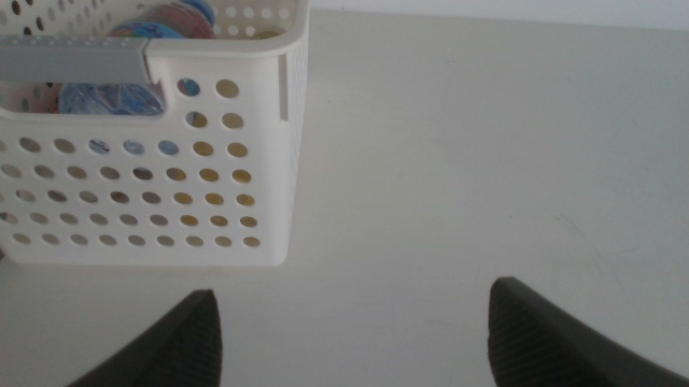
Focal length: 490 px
### Compute the depth of the yellow tint at (214,199) in camera coordinates.
25.0 centimeters

### Can you tell if the dustbin at (140,231) is closer to the camera than the spot at (582,154)? Write 1 for yes and 0 for no.
1

### Could you work out the distance between the yellow tint at (214,199) and the spot at (160,197)?
2.6 centimeters

### the spot at (160,197) vs the spot at (576,331), which is further away
the spot at (160,197)

### How much farther from the camera is the spot at (146,183) than the spot at (514,288)?
12.8 centimeters

### Given 20 centimeters, is the spot at (440,206) nearer the camera than that? Write 1 for yes and 0 for no.
0

### Say the depth of the spot at (248,195).
25.2 centimeters

### Give me the direct distance from the dustbin at (140,231) to the spot at (248,195).
6.4 centimeters

